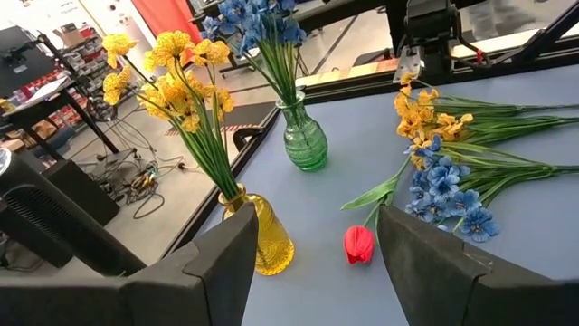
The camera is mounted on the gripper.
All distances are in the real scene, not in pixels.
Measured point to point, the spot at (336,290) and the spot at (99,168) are 3537 mm apart.
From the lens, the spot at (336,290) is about 334 mm away.
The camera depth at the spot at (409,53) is 668 mm.
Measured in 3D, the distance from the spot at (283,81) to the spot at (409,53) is 401 mm.
